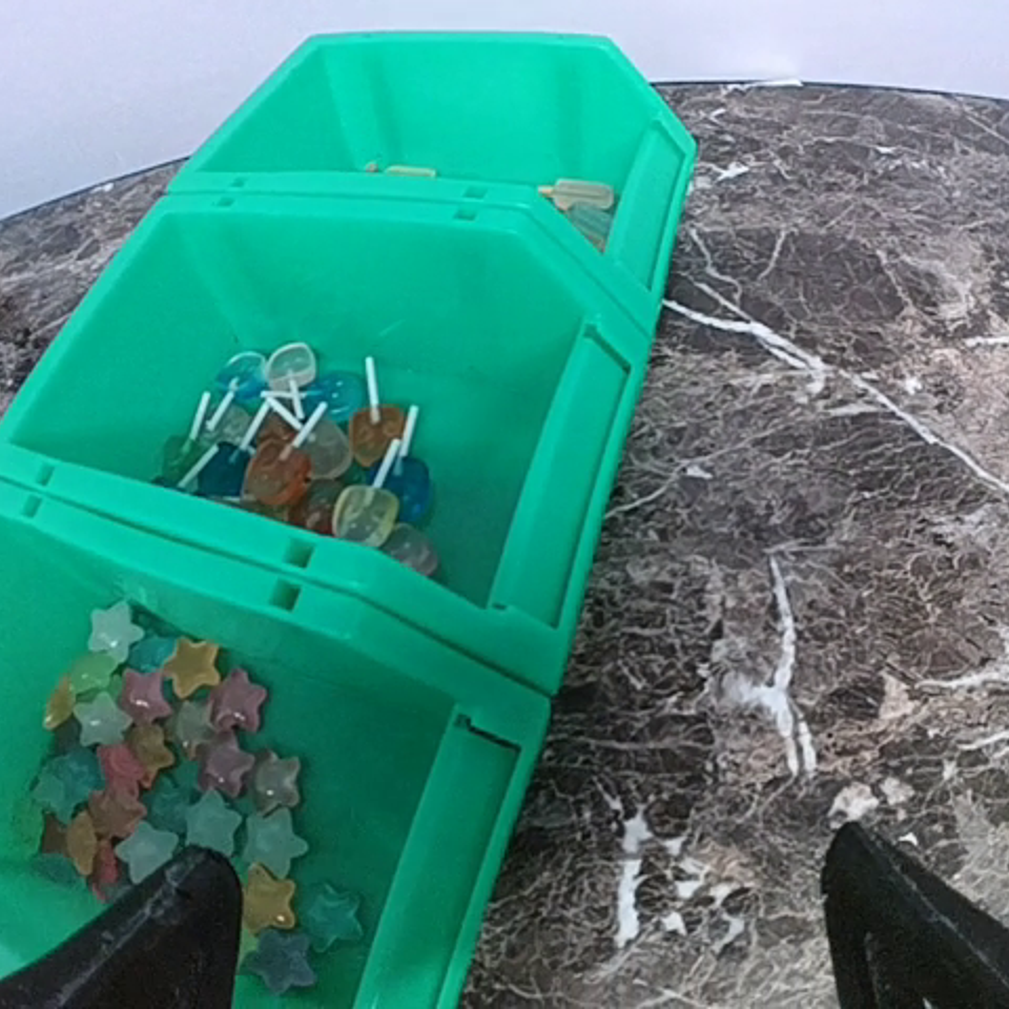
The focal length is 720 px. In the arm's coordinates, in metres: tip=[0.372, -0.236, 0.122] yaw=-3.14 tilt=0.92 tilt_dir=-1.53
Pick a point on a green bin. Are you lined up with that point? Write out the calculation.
Green bin: at (415, 740)
Going straight down, the gripper lands at: (555, 880)
Gap right in the picture ~ -0.041 m
Gap up in the picture ~ 0.042 m
Picture right, in the arm's axes = (cos(yaw), sin(yaw)) = (cos(-3.14), sin(-3.14)) = (-1.000, -0.002)
Picture up, in the arm's axes = (-sin(yaw), cos(yaw)) = (0.002, -1.000)
Move = gap right * picture right + gap up * picture up = -0.041 * (-1.000, -0.002) + 0.042 * (0.002, -1.000) = (0.041, -0.042) m
Target = tip + move = (0.372, -0.236) + (0.041, -0.042) = (0.413, -0.278) m
Length of the move = sqrt(0.041**2 + (-0.042)**2) = 0.059 m
Lined up (within 0.02 m)? 0.059 >= 0.02, so no
